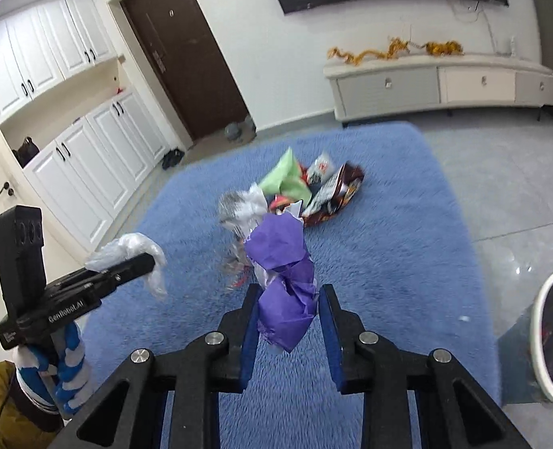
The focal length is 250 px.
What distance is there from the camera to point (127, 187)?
1.81m

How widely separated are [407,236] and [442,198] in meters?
0.07

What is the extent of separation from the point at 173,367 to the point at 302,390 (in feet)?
0.46

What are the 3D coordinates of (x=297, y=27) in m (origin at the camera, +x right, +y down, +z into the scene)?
(0.104, -1.199, 1.143)

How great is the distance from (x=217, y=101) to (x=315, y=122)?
1.12 metres

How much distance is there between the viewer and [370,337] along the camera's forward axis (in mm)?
74

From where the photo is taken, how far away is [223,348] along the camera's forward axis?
0.234ft

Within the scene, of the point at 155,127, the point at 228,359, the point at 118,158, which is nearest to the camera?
the point at 228,359

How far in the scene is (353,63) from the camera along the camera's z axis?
45.04 inches

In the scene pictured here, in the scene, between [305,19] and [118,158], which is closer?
[305,19]

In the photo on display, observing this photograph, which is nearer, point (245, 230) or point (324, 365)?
point (324, 365)

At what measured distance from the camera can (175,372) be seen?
64 mm

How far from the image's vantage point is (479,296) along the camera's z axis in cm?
15.3

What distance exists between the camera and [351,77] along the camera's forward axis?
109.7 centimetres

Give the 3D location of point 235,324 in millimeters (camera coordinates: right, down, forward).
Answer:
(-15, 36, 85)

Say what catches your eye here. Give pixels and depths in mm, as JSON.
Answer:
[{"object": "purple crumpled wrapper", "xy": [282, 270], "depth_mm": 108}, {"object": "rug", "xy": [395, 250], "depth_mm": 223}]

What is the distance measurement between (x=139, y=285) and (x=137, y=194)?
75.14 inches

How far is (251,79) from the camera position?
1.46 metres
